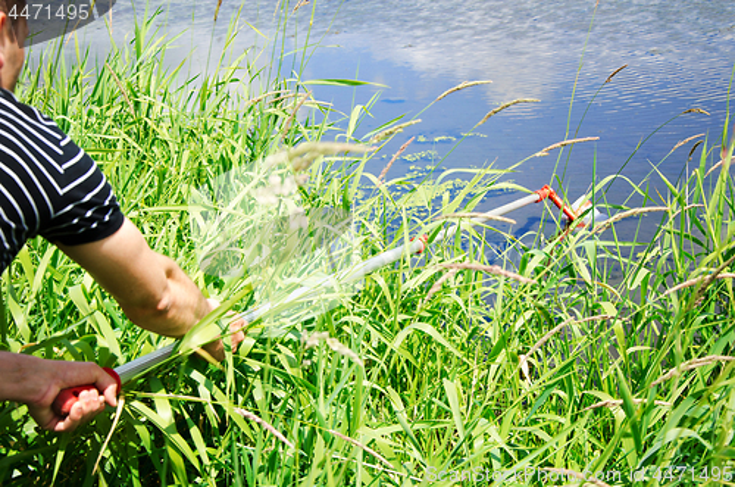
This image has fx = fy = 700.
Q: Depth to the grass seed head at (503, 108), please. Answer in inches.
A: Depth: 40 in.
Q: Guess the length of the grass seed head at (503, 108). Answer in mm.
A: It's about 100 mm long.
